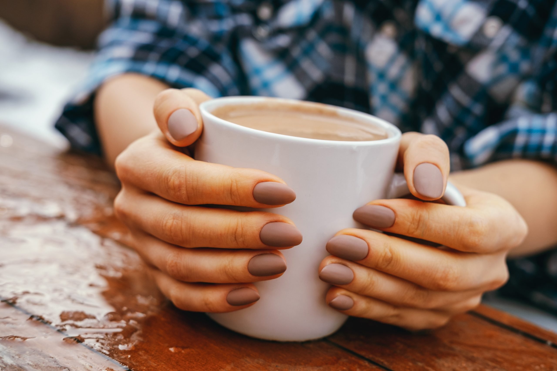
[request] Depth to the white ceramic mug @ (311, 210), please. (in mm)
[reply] The camera is 234 mm from the white ceramic mug @ (311, 210).
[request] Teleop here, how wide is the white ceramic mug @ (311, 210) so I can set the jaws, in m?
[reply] 0.096 m
